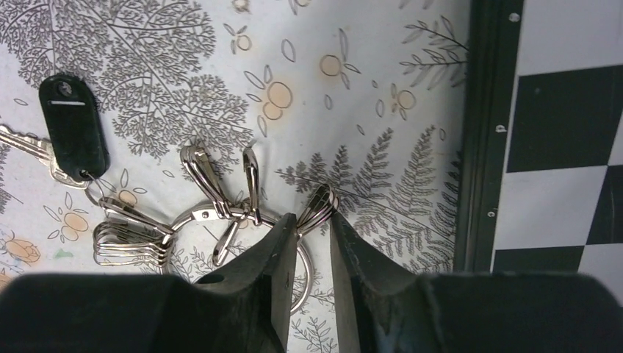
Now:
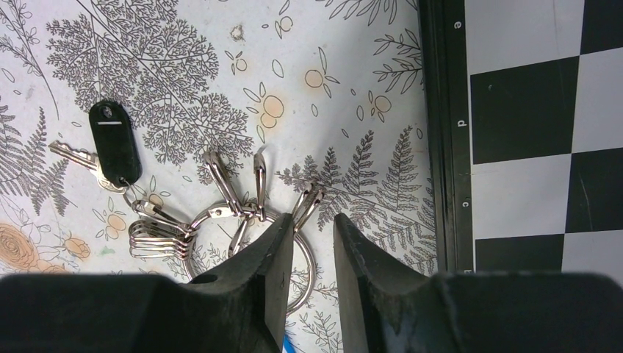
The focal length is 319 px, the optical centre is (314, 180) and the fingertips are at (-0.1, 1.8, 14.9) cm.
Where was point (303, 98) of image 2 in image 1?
[315, 88]
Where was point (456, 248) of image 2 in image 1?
[475, 258]
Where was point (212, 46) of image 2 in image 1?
[208, 17]
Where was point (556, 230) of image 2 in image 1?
[577, 242]
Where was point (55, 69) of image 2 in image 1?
out of view
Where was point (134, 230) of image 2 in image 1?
[99, 232]
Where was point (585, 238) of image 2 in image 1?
[604, 250]
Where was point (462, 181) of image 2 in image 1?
[491, 190]
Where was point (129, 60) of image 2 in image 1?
[96, 25]
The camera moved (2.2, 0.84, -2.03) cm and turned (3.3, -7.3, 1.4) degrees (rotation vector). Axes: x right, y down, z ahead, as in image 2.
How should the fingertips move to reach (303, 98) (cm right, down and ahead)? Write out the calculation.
Same point in image 1: (315, 88)
Lens distortion: small
Corrected for the turn = (315, 88) rotated by (-3.3, 7.3, -1.4) degrees = (354, 106)
Shift in x = 354 − 303 = 51 px
Pixels from centre = 354 − 314 = 40 px
Depth = (focal length × move right − pixels from centre × move ahead) ÷ shift = (319 × 2.2 − 40 × (-2.03)) ÷ 51 = (701.8 − (-81.2)) ÷ 51 = 783 ÷ 51 = 15.4 cm
Right of the camera = (x − centre x) × depth ÷ focal length = (303 − 314) × 15.4 ÷ 319 = -0.5 cm
Down from the camera = (y − centre y) × depth ÷ focal length = (98 − 180) × 15.4 ÷ 319 = -4.0 cm
Offset = (right, down, depth) − fingertips = (-0.5, -4.0, 15.4) − (-0.1, 1.8, 14.9) = (-0.4, -5.8, 0.5) cm
If I closed now, would that point be between the fingertips? no
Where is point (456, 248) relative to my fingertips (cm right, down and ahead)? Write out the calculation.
Same point in image 1: (475, 258)
Lens distortion: small
Corrected for the turn = (475, 258) rotated by (-3.3, 7.3, -1.4) degrees = (535, 280)
Shift in x = 535 − 456 = 79 px
Pixels from centre = 535 − 314 = 221 px
Depth = (focal length × move right − pixels from centre × move ahead) ÷ shift = (319 × 2.2 − 221 × (-2.03)) ÷ 79 = (701.8 − (-448.63)) ÷ 79 = 1150.43 ÷ 79 = 14.6 cm
Right of the camera = (x − centre x) × depth ÷ focal length = (456 − 314) × 14.6 ÷ 319 = 6.5 cm
Down from the camera = (y − centre y) × depth ÷ focal length = (248 − 180) × 14.6 ÷ 319 = 3.1 cm
Offset = (right, down, depth) − fingertips = (6.5, 3.1, 14.6) − (-0.1, 1.8, 14.9) = (6.6, 1.3, -0.3) cm
If I closed now, would that point be between the fingertips? no
